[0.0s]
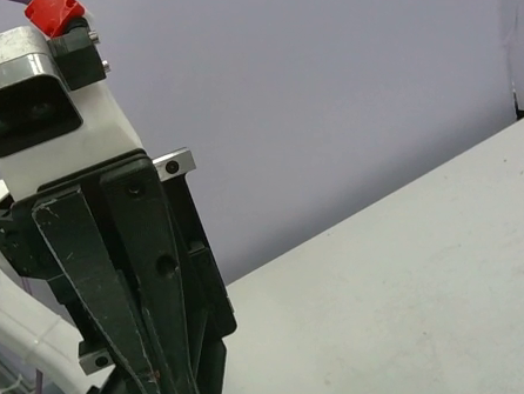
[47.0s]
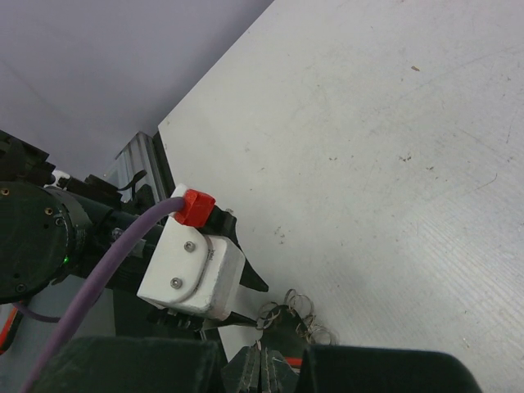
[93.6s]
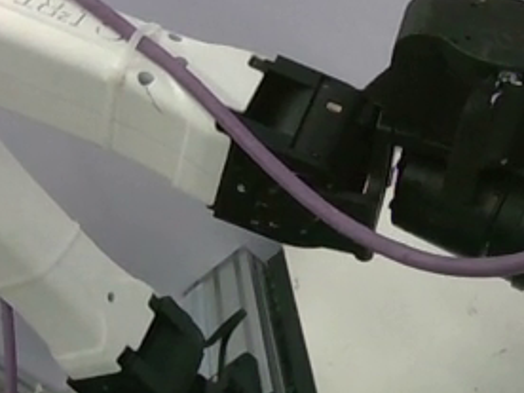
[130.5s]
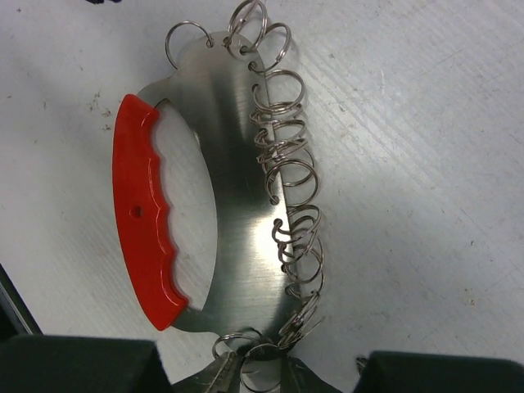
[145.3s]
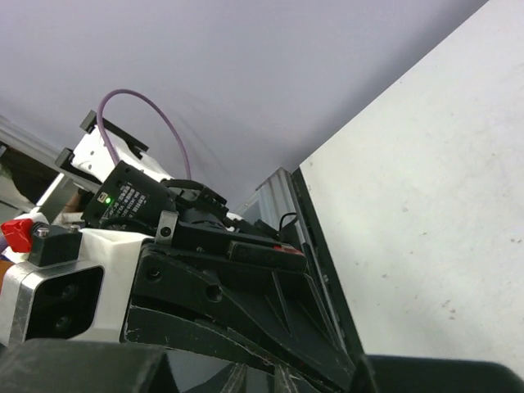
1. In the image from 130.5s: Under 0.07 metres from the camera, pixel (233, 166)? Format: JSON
{"answer": false}
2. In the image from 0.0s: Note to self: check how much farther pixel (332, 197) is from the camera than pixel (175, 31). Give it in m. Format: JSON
{"answer_m": 0.197}
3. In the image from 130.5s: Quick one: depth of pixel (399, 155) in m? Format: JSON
{"answer_m": 0.122}
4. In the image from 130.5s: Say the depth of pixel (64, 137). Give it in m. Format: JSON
{"answer_m": 0.170}
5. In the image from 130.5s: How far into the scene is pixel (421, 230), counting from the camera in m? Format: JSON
{"answer_m": 0.121}
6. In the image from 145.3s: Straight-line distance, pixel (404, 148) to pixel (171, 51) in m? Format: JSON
{"answer_m": 0.441}
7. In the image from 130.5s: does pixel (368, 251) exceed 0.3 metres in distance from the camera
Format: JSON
{"answer": false}
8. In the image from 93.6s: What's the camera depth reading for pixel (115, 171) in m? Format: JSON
{"answer_m": 0.733}
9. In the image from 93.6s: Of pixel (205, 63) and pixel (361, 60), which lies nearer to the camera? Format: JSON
{"answer": "pixel (205, 63)"}
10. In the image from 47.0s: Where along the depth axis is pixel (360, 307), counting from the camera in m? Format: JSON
{"answer_m": 0.257}
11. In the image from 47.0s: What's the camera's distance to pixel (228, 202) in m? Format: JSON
{"answer_m": 0.406}
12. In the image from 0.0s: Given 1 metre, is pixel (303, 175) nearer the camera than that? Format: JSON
{"answer": true}
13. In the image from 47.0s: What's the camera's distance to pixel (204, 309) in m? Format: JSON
{"answer_m": 0.160}
